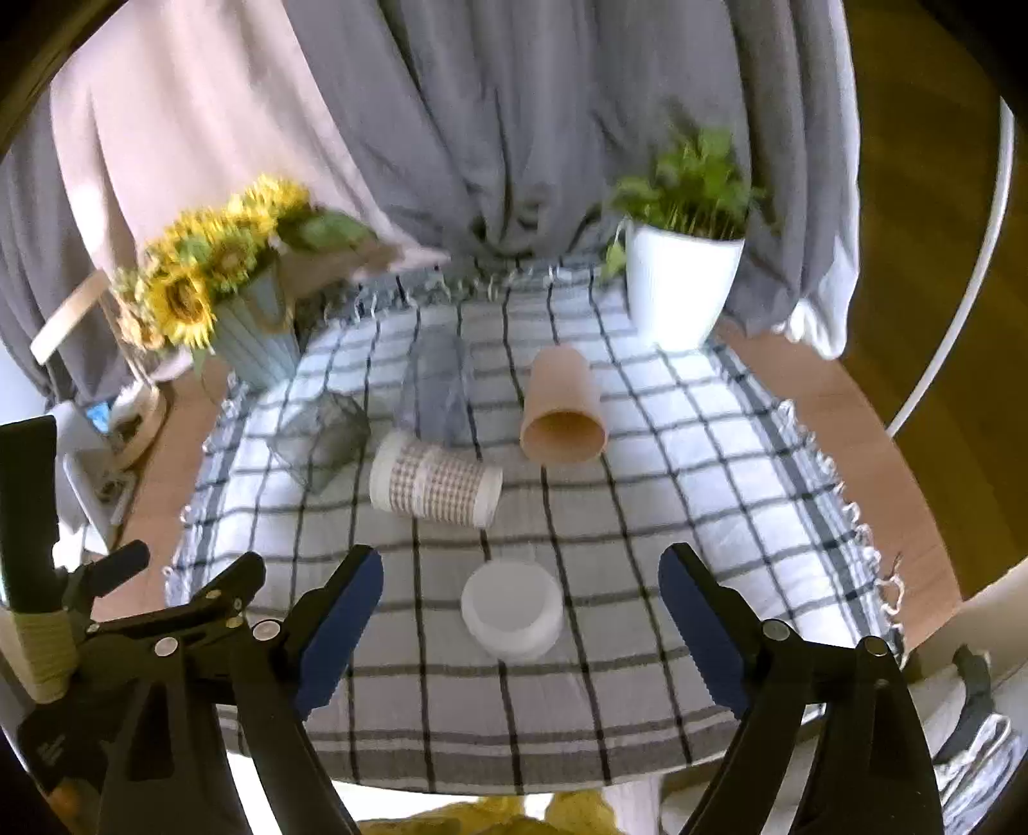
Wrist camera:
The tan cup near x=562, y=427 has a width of 6.3 cm.
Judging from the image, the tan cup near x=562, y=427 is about 11.7 cm long.
